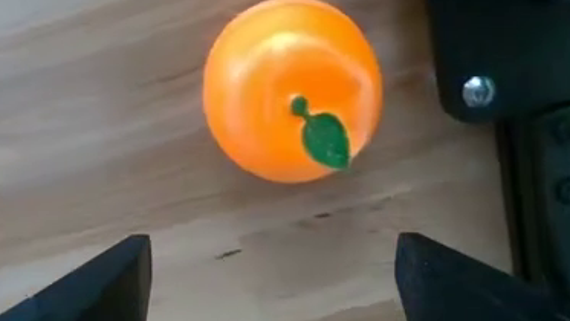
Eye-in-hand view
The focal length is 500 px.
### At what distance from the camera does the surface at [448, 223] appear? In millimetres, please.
approx. 192 millimeters

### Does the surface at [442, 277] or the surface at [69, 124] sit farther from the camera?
the surface at [69, 124]

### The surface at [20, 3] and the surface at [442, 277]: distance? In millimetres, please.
approx. 159 millimeters

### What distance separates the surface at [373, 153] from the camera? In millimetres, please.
approx. 184 millimeters

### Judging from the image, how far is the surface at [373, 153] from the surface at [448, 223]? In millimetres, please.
approx. 40 millimeters

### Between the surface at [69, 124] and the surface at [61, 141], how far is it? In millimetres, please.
approx. 7 millimeters

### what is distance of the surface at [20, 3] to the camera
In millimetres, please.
approx. 164 millimeters

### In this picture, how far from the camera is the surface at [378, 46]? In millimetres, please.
approx. 174 millimeters

